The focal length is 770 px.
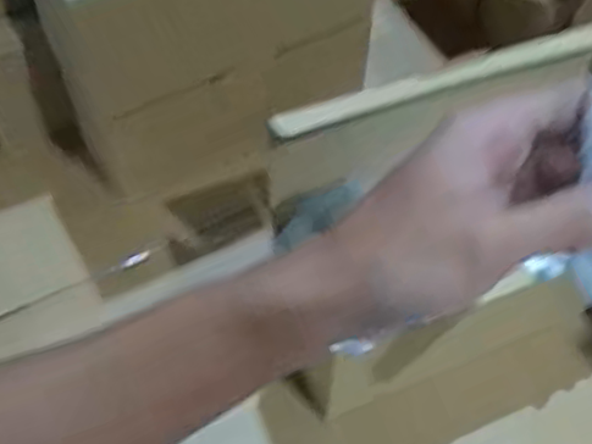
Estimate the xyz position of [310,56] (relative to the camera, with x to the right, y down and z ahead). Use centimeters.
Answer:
(1.1, -12.0, 55.8)

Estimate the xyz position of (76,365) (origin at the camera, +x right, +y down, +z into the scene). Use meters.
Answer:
(-0.088, 0.058, 0.316)

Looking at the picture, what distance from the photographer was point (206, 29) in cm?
49.3

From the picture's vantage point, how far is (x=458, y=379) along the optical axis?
1.615ft

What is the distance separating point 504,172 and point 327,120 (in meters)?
0.121

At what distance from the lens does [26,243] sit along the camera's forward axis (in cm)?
55.8

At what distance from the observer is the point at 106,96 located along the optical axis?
0.502m

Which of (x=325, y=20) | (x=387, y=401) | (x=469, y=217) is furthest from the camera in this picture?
(x=325, y=20)

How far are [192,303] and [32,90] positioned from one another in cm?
32.4

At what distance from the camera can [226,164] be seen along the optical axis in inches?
23.88

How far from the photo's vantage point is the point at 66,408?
1.049 feet

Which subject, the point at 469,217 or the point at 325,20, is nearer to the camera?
the point at 469,217

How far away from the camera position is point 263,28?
0.517m

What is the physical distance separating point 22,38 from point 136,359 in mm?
316

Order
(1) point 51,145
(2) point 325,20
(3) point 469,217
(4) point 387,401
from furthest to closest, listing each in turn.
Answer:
(1) point 51,145
(2) point 325,20
(4) point 387,401
(3) point 469,217

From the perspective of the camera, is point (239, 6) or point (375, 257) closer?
point (375, 257)

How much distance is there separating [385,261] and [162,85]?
281 millimetres

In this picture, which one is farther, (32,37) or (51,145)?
(51,145)

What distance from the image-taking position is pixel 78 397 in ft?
1.041

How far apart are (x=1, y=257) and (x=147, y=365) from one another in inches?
11.31

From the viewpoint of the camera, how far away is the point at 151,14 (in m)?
0.462

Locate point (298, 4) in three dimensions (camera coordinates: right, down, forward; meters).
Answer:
(0.002, -0.145, 0.515)

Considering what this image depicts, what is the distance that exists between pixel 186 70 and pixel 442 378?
26.0 centimetres
